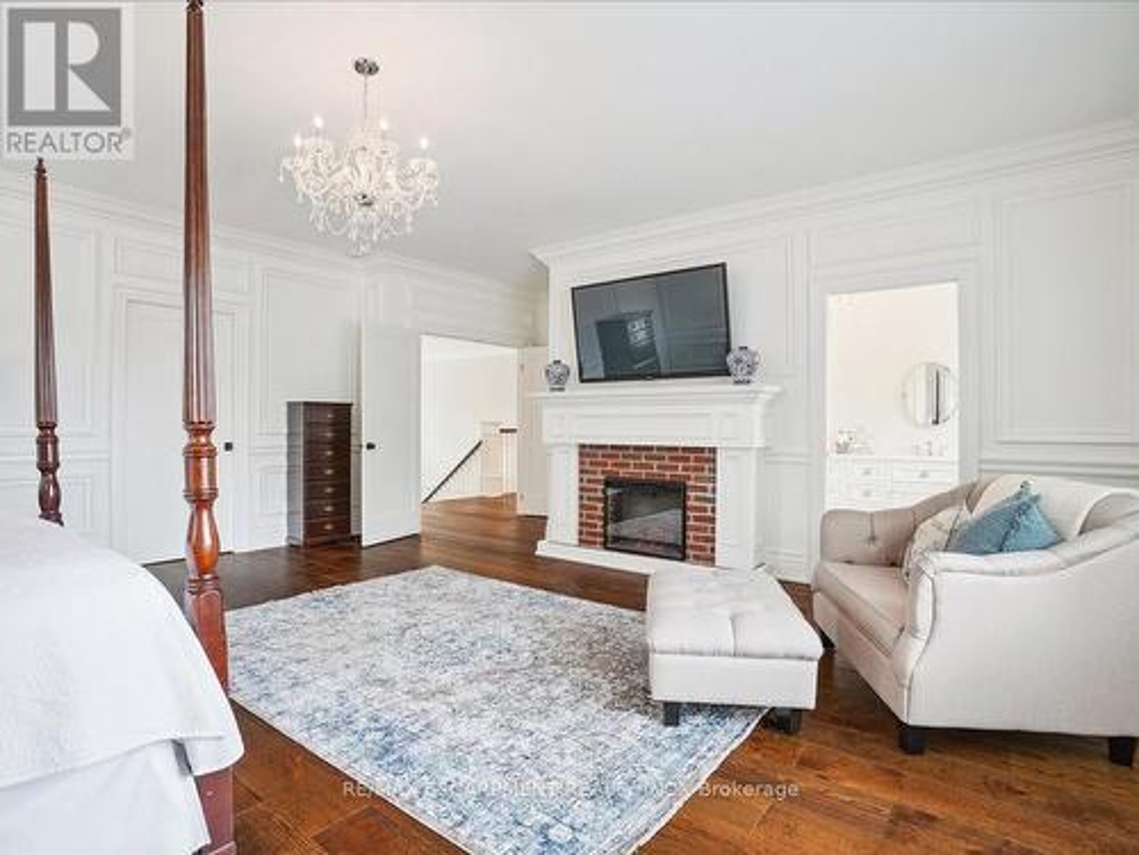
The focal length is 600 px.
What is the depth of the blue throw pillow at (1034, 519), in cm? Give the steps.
Opposite edges: (1003, 539), (1061, 539)
Actual size ≈ 19.3 cm
Apparent size = 1061 - 1003 = 58 px
Distance from the camera = focal length × actual size / apparent size = 600 × 19.3 / 58 = 199.7 cm
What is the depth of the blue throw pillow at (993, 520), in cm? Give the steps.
Opposite edges: (949, 551), (1033, 495)
Actual size ≈ 35.7 cm
Apparent size = √((1033 - 949)² + (551 - 495)²) = 101 px
Distance from the camera = focal length × actual size / apparent size = 600 × 35.7 / 101 = 212.1 cm
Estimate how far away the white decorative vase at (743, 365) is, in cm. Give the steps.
Opposite edges: (743, 345), (743, 384)
Actual size ≈ 26.8 cm
Apparent size = 384 - 345 = 39 px
Distance from the camera = focal length × actual size / apparent size = 600 × 26.8 / 39 = 412.3 cm
